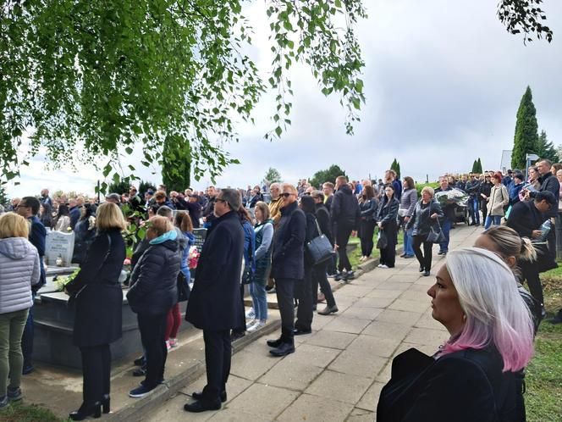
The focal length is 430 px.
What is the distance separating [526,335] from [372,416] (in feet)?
8.85

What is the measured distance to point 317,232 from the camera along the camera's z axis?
20.0 feet

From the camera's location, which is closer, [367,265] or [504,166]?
[367,265]

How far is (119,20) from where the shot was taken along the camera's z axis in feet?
13.1

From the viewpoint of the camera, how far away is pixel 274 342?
212 inches

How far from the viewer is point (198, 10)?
4891mm

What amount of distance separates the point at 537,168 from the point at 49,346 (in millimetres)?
8480

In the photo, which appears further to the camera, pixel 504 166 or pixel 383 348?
pixel 504 166

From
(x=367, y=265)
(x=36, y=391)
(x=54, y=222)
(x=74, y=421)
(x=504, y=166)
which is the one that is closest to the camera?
(x=74, y=421)

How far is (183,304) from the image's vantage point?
6.46 metres

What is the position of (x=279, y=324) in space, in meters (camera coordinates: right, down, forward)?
(-0.02, 1.68, 6.27)

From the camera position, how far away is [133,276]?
4457mm

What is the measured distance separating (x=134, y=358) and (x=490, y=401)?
191 inches

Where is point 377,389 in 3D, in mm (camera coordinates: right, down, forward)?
(973, 1789, 4270)

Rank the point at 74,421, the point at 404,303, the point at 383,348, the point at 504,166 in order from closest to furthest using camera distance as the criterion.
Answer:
the point at 74,421 < the point at 383,348 < the point at 404,303 < the point at 504,166

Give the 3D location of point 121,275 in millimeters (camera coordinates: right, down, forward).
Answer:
(-1681, 682, 4480)

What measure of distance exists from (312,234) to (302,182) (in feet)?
32.0

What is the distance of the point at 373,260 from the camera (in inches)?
406

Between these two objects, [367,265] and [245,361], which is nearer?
[245,361]

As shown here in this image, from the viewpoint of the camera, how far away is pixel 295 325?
6004 mm

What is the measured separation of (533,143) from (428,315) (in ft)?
130

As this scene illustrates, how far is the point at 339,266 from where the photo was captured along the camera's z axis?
911cm

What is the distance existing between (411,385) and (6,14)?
17.1ft
